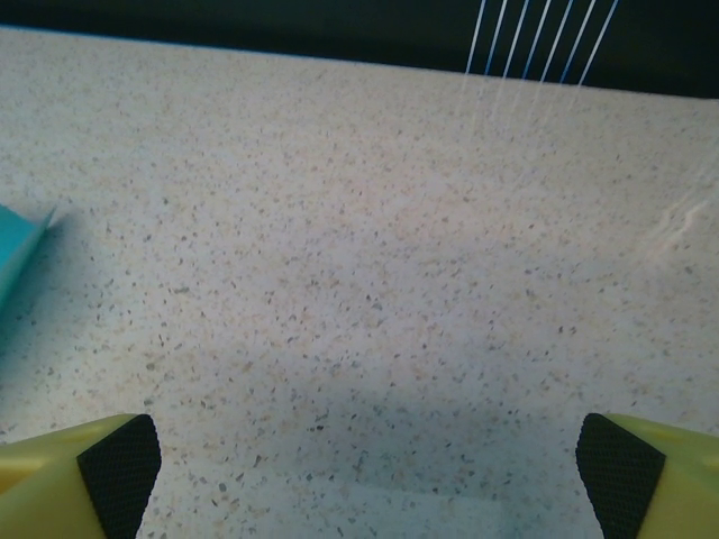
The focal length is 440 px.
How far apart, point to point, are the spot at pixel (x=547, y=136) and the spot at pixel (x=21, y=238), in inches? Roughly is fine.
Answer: 14 inches.
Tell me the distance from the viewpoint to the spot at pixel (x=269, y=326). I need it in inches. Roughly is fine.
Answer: 9 inches.
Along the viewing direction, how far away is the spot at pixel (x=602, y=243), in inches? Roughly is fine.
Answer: 11 inches.
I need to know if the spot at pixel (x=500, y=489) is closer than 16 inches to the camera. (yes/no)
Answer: Yes.
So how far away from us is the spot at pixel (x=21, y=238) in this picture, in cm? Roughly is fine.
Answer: 23 centimetres.
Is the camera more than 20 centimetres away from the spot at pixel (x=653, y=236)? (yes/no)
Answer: Yes.
